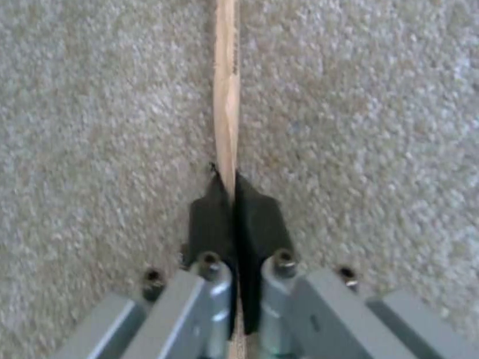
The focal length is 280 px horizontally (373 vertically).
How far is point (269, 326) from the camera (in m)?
0.090
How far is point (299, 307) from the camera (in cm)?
8.1
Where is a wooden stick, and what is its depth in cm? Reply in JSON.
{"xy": [225, 48], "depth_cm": 13.1}
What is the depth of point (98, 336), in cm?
6.7
